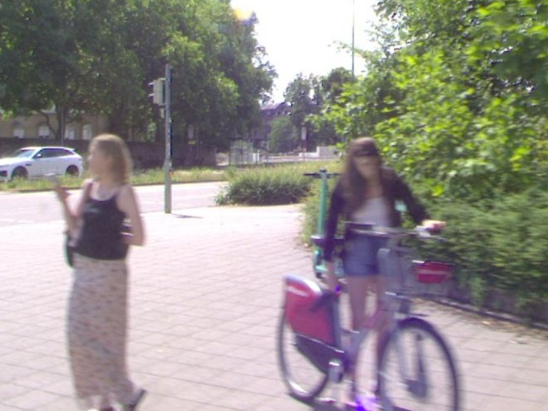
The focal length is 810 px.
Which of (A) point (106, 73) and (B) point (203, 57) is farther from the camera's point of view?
(B) point (203, 57)

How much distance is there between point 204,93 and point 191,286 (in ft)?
197

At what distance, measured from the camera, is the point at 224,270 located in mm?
9757

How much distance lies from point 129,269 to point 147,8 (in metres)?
51.4

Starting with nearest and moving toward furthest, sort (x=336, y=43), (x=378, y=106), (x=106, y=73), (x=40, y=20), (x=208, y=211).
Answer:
(x=336, y=43) < (x=378, y=106) < (x=208, y=211) < (x=40, y=20) < (x=106, y=73)

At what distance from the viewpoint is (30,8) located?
5085 cm

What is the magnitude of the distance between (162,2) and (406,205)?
5348cm

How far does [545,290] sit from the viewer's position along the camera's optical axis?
21.6 feet

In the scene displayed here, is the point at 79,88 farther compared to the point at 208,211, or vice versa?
the point at 79,88

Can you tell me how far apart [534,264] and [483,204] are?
1094 mm

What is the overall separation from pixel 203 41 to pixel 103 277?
59632mm

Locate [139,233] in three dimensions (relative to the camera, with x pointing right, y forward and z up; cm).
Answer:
(-78, 476, -16)

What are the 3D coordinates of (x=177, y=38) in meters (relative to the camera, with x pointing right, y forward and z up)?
(-6.94, 58.27, 11.65)

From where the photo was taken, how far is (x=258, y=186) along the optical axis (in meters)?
22.2

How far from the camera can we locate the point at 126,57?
52.3 m

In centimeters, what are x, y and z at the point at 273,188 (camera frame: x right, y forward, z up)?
(0, 2201, 45)

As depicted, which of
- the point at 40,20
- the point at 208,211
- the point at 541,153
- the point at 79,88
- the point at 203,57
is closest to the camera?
the point at 541,153

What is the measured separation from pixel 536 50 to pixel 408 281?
4170 millimetres

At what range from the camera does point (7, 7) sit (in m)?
46.0

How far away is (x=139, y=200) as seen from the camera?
478cm

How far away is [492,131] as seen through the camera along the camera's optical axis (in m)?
9.16

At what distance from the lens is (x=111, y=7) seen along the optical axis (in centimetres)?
5529

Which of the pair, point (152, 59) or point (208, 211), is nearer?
point (208, 211)
